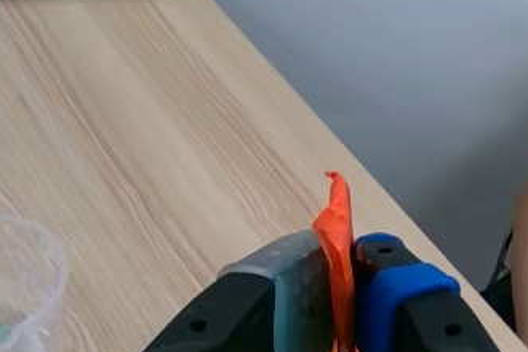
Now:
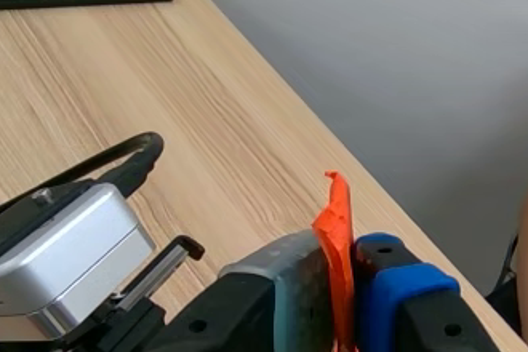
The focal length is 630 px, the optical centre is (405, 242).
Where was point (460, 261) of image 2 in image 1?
[456, 259]
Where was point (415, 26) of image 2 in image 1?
[412, 19]
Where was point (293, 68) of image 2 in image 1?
[289, 60]
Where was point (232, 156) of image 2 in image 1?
[227, 149]
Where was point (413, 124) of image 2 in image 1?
[410, 117]
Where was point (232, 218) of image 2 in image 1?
[227, 212]
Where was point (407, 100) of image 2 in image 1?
[403, 93]
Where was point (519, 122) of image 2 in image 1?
[516, 117]
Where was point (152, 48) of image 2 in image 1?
[146, 39]
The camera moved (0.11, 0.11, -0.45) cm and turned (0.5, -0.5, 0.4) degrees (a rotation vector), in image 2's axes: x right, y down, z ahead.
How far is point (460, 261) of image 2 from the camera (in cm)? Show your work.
In image 1: (456, 259)
Lens distortion: small
Corrected for the turn = (456, 259) rotated by (-0.5, 0.5, -0.4) degrees = (462, 264)
Shift in y = 264 − 261 = 3 px, too small to triangulate
Estimated depth ≈ 122.8 cm
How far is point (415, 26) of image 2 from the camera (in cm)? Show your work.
In image 1: (412, 19)
Lens distortion: small
Corrected for the turn = (412, 19) rotated by (-0.5, 0.5, -0.4) degrees = (416, 25)
Shift in x = 416 − 415 = 1 px, too small to triangulate
Estimated depth ≈ 88.5 cm
